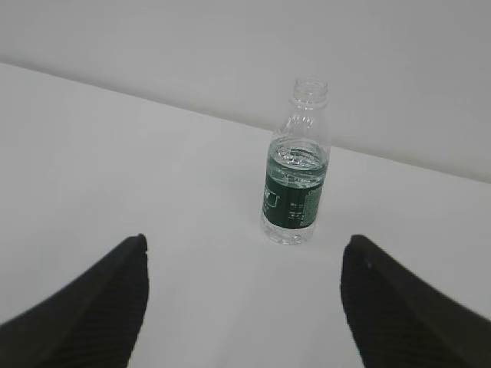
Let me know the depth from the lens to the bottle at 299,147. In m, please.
0.348
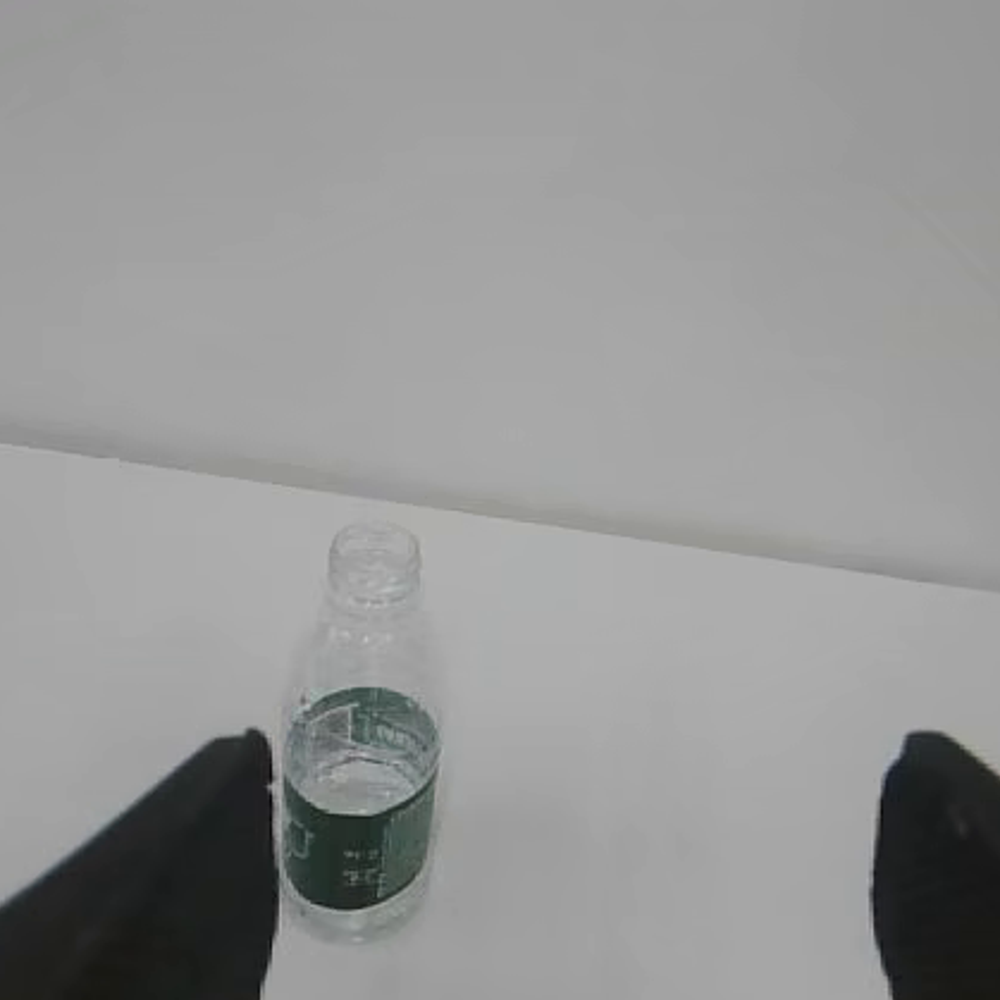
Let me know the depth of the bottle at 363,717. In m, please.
0.406
